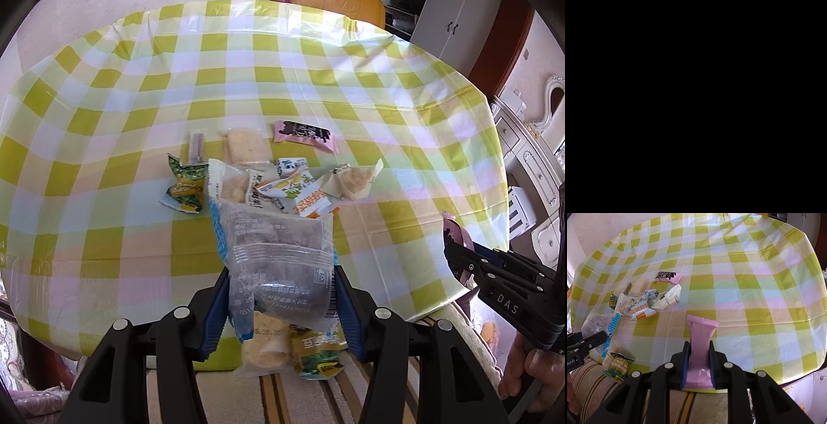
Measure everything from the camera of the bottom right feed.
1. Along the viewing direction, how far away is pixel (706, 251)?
33.2 cm
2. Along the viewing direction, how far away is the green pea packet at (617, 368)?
14.0 cm
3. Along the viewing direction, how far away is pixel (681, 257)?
33.8 cm
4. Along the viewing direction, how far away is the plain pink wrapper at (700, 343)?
11.1 cm
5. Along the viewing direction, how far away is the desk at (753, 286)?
22.8 cm
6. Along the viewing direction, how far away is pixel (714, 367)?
7.9 cm
